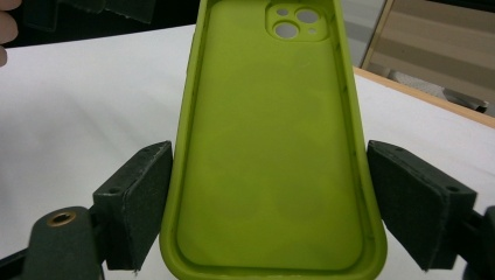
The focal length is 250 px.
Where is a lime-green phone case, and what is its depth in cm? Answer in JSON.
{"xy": [272, 215], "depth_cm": 9.0}
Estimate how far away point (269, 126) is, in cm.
10.4
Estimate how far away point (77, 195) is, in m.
0.184
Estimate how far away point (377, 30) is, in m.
1.303
